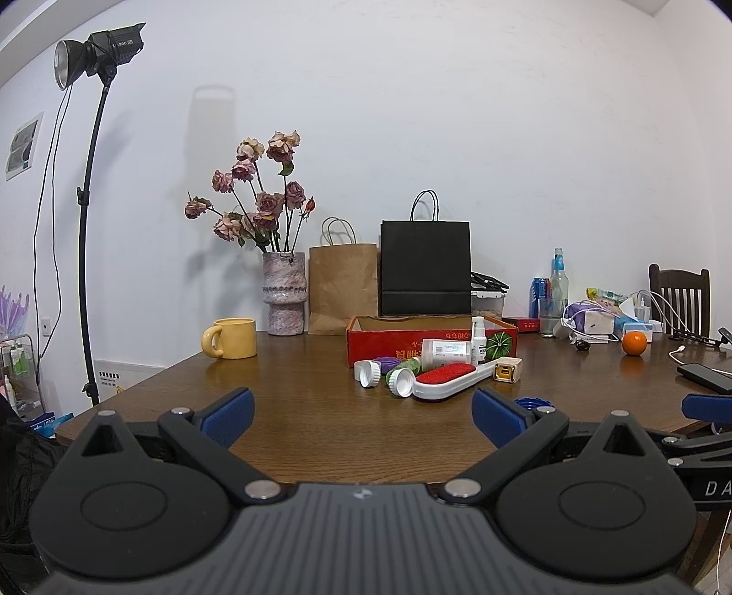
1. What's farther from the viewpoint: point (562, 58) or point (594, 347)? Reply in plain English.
Out of point (562, 58) and point (594, 347), the one further from the camera is point (562, 58).
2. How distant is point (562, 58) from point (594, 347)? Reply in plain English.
The estimated distance from point (562, 58) to point (594, 347) is 1163 mm.
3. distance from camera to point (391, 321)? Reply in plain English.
Point (391, 321) lies at roughly 831 mm from the camera.
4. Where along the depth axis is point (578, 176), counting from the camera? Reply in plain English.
Seen from the camera, point (578, 176) lies at a depth of 991 mm.
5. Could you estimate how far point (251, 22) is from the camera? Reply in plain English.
The range from the camera to point (251, 22) is 970 mm.
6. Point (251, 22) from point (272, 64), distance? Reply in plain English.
A straight line from point (251, 22) to point (272, 64) would be 295 mm long.
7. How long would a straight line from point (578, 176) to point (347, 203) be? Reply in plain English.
The real-world distance between point (578, 176) and point (347, 203) is approximately 835 mm.
